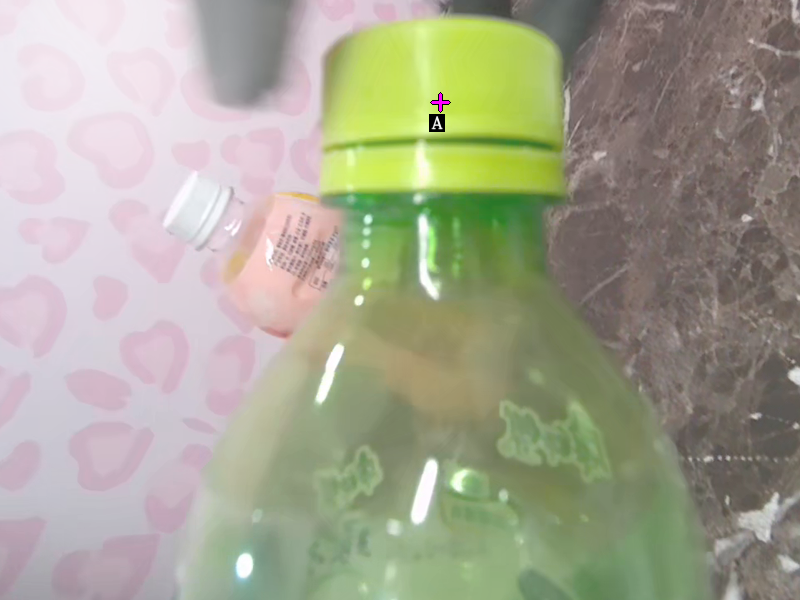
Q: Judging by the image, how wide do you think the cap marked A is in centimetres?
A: 1.7 cm
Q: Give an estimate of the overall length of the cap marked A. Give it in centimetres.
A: 2.7 cm
